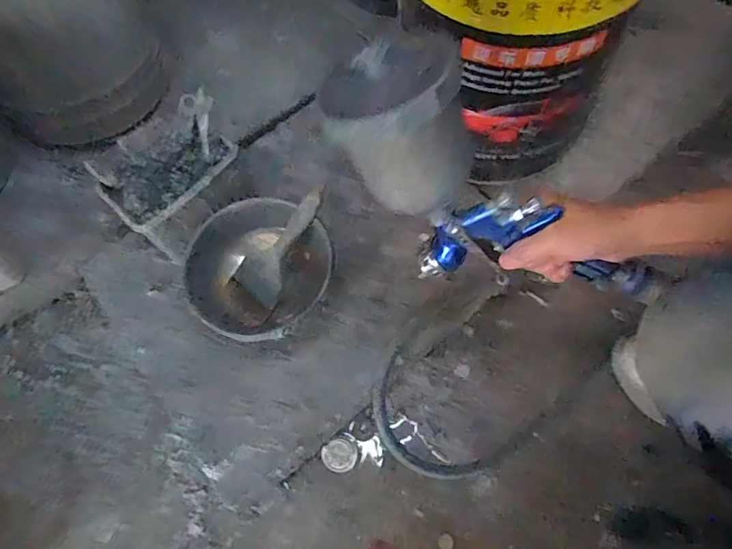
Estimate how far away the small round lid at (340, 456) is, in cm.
60.8
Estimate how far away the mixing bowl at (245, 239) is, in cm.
59.8
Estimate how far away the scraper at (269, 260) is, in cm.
57.9
